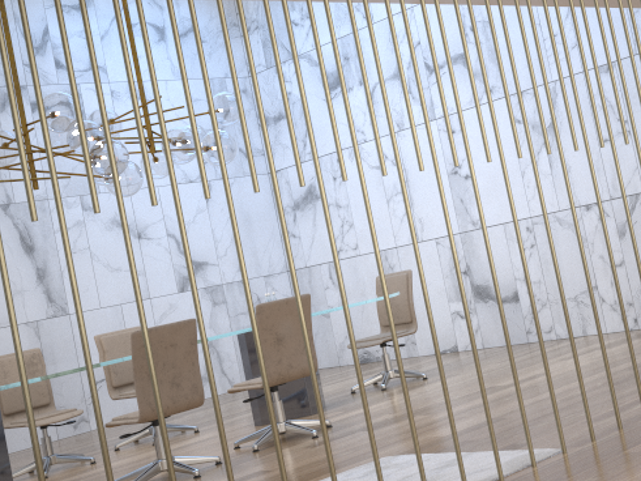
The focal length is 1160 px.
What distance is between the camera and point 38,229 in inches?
495

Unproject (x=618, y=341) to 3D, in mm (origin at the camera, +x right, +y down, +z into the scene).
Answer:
(2628, 897, 10102)

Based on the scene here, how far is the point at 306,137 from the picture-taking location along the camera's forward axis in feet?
45.9

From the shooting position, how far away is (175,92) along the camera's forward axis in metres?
13.9

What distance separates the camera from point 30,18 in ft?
42.2

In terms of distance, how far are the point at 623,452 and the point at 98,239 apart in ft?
28.3

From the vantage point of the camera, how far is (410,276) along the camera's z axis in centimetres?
1071

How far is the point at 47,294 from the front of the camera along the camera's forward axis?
12.5 m

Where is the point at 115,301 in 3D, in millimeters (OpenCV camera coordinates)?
(-2235, 658, 13020)

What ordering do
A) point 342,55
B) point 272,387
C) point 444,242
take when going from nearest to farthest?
point 272,387 < point 444,242 < point 342,55

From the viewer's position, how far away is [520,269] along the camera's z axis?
463 inches

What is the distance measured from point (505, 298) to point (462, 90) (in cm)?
222

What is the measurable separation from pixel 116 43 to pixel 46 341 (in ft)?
11.6

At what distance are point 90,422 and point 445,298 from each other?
3.99m

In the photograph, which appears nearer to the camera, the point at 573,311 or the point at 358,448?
the point at 358,448

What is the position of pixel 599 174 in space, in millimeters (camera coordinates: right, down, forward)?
(2660, -625, 10841)

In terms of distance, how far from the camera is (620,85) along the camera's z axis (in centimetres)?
1053

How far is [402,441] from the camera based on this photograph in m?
7.17

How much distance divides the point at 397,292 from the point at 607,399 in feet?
10.0

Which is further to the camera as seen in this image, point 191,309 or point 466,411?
point 191,309

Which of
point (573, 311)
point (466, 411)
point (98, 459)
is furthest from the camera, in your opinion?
point (573, 311)

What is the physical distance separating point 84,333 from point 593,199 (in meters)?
7.68

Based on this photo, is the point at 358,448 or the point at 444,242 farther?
the point at 444,242
